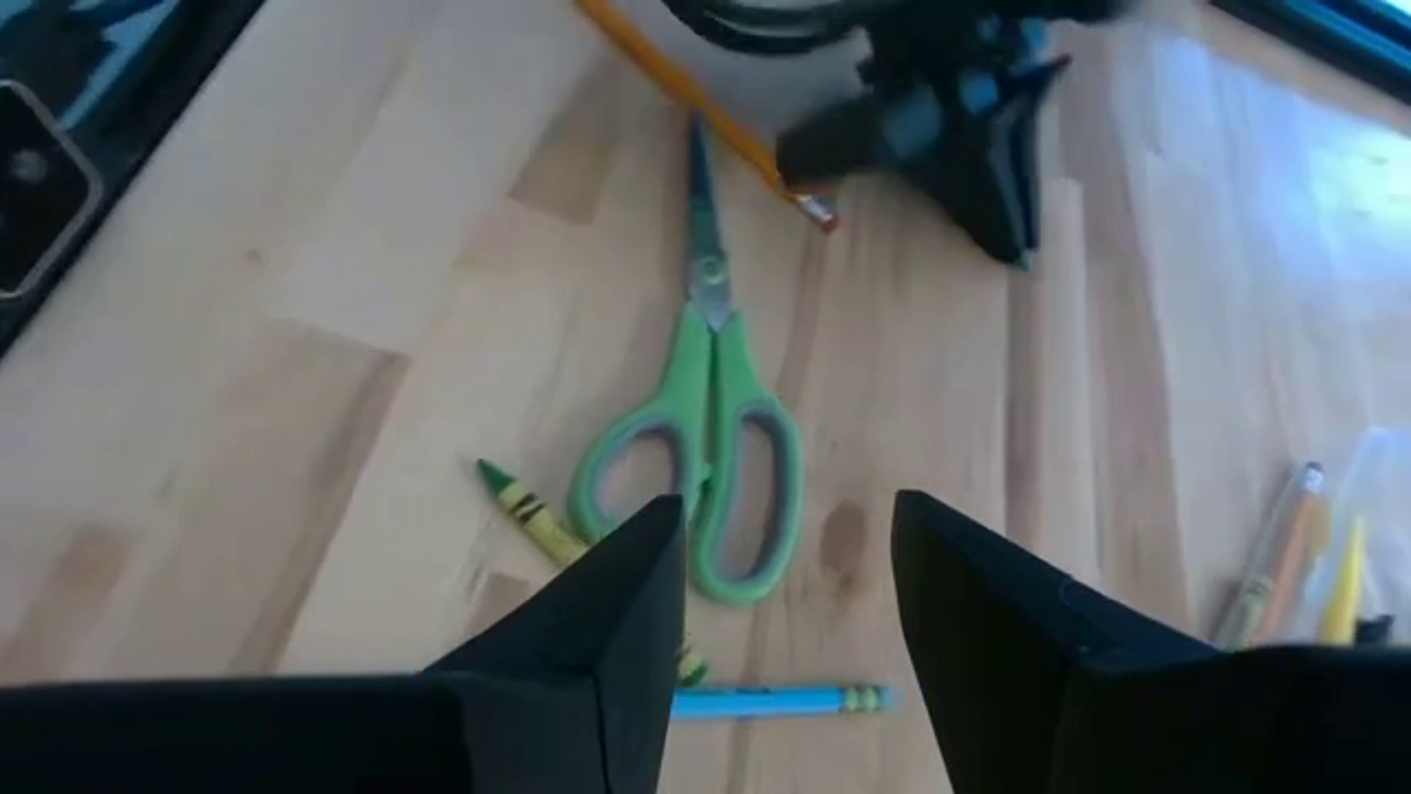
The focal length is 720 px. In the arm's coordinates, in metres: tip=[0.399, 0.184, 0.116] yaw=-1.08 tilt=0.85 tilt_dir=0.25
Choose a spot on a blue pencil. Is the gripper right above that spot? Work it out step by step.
Blue pencil: at (770, 704)
Spot straight below the gripper: (647, 631)
Error right in the image ≈ 0.038 m
Error up in the image ≈ -0.020 m
Image right, in the arm's axes = (cos(yaw), sin(yaw)) = (cos(-1.08), sin(-1.08)) = (0.471, -0.882)
Image up, in the arm's axes = (-sin(yaw), cos(yaw)) = (0.882, 0.471)
Move = error right × image right + error up × image up = 0.038 × (0.471, -0.882) + (-0.020) × (0.882, 0.471) = (0.000, -0.043) m
Target = tip + move = (0.399, 0.184) + (0.000, -0.043) = (0.399, 0.141) m
Distance to move = √(0.000² + (-0.043)²) = 0.043 m
Lined up (within 0.02 m)? 0.043 ≥ 0.02, so no
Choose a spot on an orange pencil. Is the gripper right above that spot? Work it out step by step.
Orange pencil: at (704, 111)
Spot straight below the gripper: (647, 631)
Error right in the image ≈ 0.011 m
Error up in the image ≈ 0.206 m
Image right, in the arm's axes = (cos(yaw), sin(yaw)) = (cos(-1.08), sin(-1.08)) = (0.471, -0.882)
Image up, in the arm's axes = (-sin(yaw), cos(yaw)) = (0.882, 0.471)
Move = error right × image right + error up × image up = 0.011 × (0.471, -0.882) + 0.206 × (0.882, 0.471) = (0.187, 0.087) m
Target = tip + move = (0.399, 0.184) + (0.187, 0.087) = (0.586, 0.271) m
Distance to move = √(0.187² + 0.087²) = 0.206 m
Lined up (within 0.02 m)? 0.206 ≥ 0.02, so no
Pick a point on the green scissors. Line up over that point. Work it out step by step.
Green scissors: at (706, 431)
Spot straight below the gripper: (647, 631)
Error right in the image ≈ 0.015 m
Error up in the image ≈ 0.064 m
Image right, in the arm's axes = (cos(yaw), sin(yaw)) = (cos(-1.08), sin(-1.08)) = (0.471, -0.882)
Image up, in the arm's axes = (-sin(yaw), cos(yaw)) = (0.882, 0.471)
Move = error right × image right + error up × image up = 0.015 × (0.471, -0.882) + 0.064 × (0.882, 0.471) = (0.064, 0.017) m
Target = tip + move = (0.399, 0.184) + (0.064, 0.017) = (0.463, 0.201) m
Distance to move = √(0.064² + 0.017²) = 0.066 m
Lined up already (within 0.02 m)? 0.066 ≥ 0.02, so no
